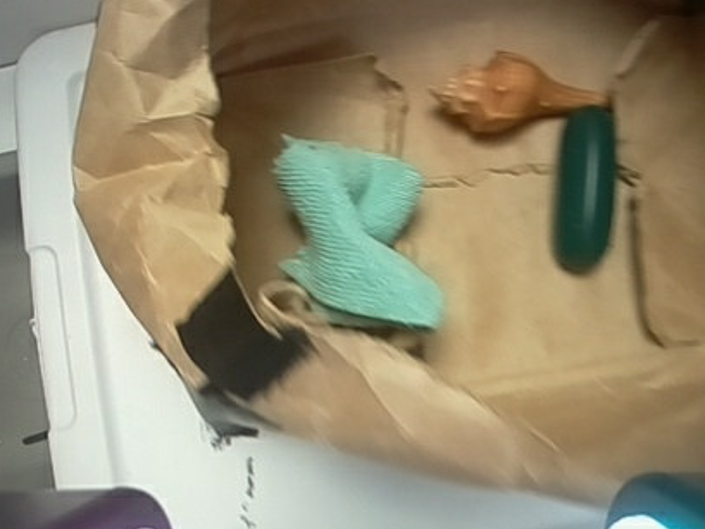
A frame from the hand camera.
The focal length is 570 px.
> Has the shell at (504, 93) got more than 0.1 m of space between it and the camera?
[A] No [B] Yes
[B] Yes
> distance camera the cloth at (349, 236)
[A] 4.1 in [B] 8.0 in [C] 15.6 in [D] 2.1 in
[B] 8.0 in
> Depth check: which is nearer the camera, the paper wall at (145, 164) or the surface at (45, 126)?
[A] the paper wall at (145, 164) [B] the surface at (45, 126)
[A] the paper wall at (145, 164)
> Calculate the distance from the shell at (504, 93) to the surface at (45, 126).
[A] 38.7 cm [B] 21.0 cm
[B] 21.0 cm
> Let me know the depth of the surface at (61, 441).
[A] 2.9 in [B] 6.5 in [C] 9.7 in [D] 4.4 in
[C] 9.7 in
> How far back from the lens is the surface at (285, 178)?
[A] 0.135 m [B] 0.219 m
[B] 0.219 m
